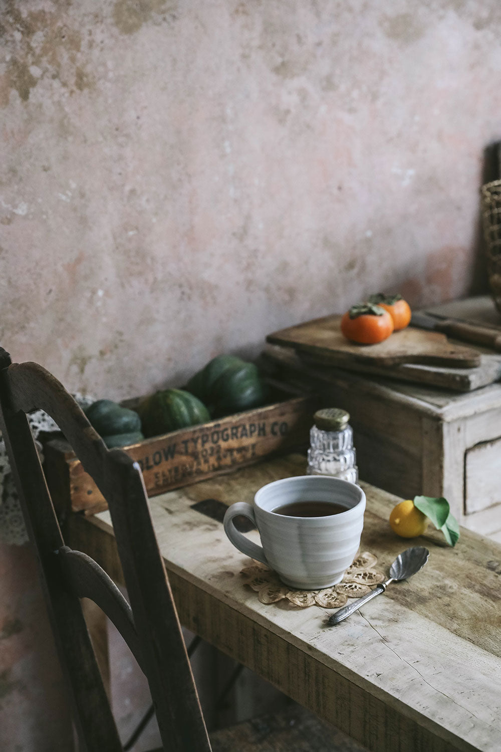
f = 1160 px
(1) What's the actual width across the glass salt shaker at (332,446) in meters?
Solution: The span of the glass salt shaker at (332,446) from edge to edge is 0.05 m.
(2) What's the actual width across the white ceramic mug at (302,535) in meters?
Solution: The span of the white ceramic mug at (302,535) from edge to edge is 0.11 m.
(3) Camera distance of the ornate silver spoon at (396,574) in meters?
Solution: The ornate silver spoon at (396,574) lies at roughly 1.19 m from the camera.
